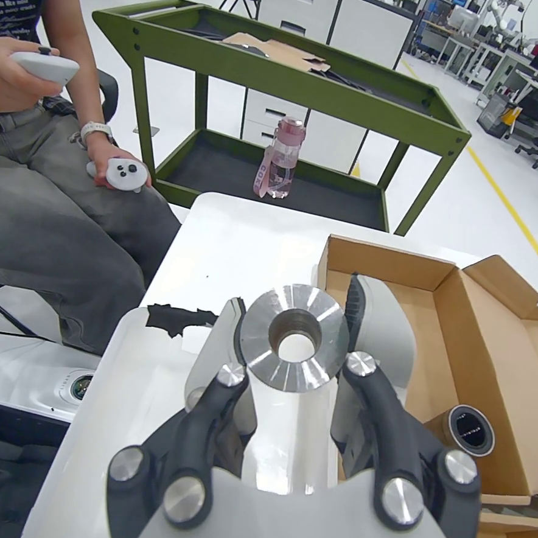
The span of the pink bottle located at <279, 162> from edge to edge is 9.9 centimetres.
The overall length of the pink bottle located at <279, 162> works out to 22.7 centimetres.
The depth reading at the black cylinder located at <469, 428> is 30.0 centimetres.
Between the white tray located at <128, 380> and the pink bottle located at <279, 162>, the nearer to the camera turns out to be the white tray.
